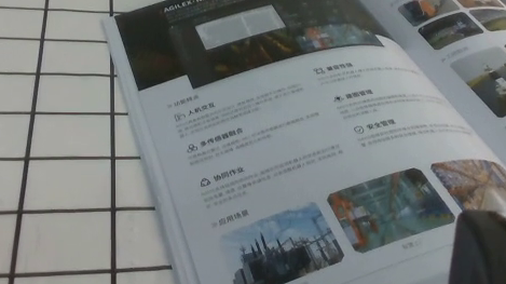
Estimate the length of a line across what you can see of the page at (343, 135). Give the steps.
Real size ≈ 19.5 cm
Edges: (154, 192), (449, 104)
Size in pixels = √((449 − 154)² + (192 − 104)²) = 308 px
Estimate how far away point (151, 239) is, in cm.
34.8
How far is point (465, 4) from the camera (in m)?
0.516
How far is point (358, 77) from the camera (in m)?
0.423
